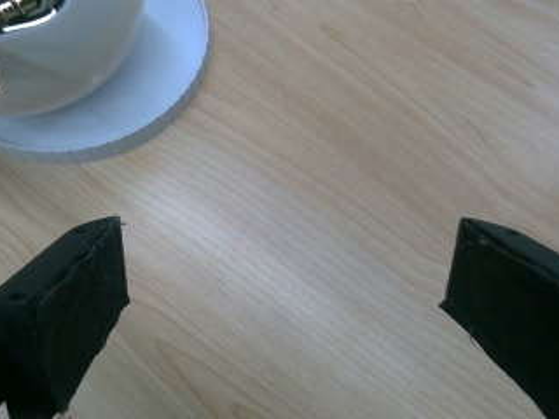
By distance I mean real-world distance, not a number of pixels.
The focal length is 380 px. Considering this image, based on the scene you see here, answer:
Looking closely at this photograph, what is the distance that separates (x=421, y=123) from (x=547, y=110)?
9.4 cm

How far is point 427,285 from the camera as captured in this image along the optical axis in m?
0.221

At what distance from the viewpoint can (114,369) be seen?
0.182m

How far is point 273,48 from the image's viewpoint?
255 millimetres

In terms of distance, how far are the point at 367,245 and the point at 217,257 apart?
86mm

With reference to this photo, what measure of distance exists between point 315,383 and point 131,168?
154mm

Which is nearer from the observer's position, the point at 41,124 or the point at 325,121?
the point at 41,124

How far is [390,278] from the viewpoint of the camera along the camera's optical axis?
218mm

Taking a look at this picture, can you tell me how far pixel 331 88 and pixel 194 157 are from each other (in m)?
0.102

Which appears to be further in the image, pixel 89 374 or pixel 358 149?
pixel 358 149

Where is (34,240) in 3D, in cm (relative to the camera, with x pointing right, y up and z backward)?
(-13.2, -1.6, -19.4)

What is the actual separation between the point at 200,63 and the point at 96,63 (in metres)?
0.074

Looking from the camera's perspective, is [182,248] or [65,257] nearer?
[65,257]

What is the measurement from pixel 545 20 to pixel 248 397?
0.339 metres

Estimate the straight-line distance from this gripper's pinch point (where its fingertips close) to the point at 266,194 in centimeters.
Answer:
11.1

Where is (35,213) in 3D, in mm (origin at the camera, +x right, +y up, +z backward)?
(-134, -2, -198)

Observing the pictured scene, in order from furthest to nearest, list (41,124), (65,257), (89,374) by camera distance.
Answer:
(41,124)
(89,374)
(65,257)

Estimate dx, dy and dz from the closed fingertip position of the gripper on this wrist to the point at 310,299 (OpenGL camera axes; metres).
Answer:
(0.015, -0.042, -0.095)

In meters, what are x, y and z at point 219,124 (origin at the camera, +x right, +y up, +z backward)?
(-0.037, 0.052, -0.231)

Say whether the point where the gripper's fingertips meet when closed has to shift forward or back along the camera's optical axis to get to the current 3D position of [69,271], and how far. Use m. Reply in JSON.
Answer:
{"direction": "back", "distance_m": 0.046}

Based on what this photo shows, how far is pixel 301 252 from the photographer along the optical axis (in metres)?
0.215

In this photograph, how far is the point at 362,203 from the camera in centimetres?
23.0

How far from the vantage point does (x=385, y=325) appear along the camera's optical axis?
8.26 inches

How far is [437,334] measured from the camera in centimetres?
21.3

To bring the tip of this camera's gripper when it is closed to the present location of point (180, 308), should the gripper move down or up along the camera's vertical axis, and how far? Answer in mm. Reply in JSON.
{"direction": "down", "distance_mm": 45}

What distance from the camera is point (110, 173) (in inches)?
8.33

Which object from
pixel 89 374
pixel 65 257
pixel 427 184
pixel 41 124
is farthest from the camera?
pixel 427 184
